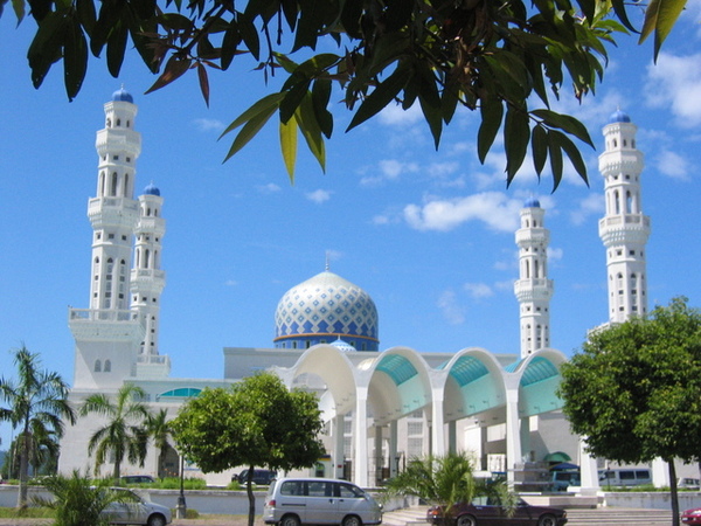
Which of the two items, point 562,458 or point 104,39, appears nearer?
point 104,39

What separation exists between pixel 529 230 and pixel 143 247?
2495cm

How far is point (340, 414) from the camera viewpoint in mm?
40938

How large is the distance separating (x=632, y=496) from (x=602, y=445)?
837 centimetres

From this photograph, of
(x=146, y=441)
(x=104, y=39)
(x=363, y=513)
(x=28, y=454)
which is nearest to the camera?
(x=104, y=39)

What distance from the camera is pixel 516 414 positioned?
3516 cm

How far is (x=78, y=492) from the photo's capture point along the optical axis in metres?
11.6

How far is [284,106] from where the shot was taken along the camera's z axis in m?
1.96

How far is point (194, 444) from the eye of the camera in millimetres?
21828

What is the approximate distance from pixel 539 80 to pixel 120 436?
29069mm

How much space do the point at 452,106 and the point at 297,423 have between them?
69.4 ft

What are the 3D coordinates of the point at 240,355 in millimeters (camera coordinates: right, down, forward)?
(-6358, 5349, 51875)

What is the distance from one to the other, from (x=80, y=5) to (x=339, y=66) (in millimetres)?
632

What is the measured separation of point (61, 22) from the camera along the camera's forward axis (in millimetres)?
2096

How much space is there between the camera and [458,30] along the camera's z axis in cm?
201

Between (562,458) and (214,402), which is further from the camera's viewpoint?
(562,458)

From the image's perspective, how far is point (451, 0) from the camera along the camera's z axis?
6.69 feet

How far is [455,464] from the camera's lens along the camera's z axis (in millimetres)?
15570

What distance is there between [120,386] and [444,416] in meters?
15.9

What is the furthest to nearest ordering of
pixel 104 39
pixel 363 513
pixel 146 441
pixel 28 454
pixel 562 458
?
1. pixel 562 458
2. pixel 146 441
3. pixel 28 454
4. pixel 363 513
5. pixel 104 39

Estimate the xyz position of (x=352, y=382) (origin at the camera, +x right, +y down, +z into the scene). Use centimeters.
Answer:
(7, 507, 3816)

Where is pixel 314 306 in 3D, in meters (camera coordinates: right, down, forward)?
(-2.14, 2.63, 54.09)

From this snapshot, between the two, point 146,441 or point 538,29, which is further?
point 146,441
